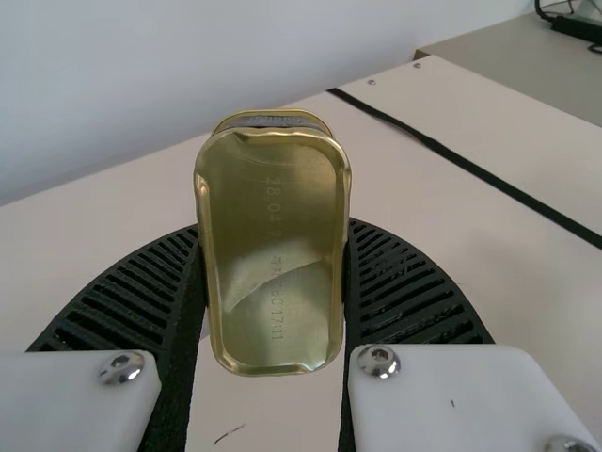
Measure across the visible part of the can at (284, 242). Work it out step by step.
Real span ~ 4.5 cm
Edge pixels: (199, 242), (345, 242)
Span in the image = 345 - 199 = 146 px
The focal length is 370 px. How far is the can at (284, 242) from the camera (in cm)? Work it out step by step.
Distance = focal length * real span / span in the image = 370 * 4.5 / 146 = 11.4 cm
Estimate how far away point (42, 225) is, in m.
0.36
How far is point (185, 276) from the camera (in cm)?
10.2
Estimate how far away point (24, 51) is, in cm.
35.2
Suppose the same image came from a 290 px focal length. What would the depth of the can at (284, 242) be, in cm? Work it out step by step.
Distance = focal length * real span / span in the image = 290 * 4.5 / 146 = 8.9 cm
